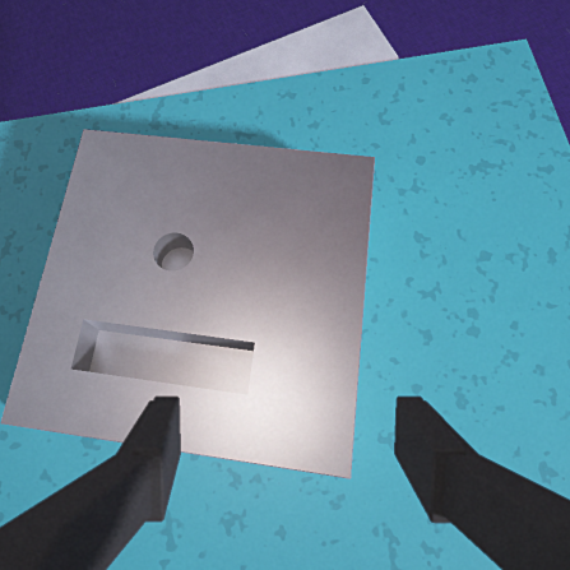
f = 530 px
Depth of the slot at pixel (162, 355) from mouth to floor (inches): 1
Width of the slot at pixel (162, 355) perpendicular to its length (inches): 1
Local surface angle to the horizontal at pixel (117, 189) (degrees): 0
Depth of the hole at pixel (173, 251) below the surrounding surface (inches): 1
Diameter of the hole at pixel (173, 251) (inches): 1
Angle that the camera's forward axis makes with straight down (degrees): 17
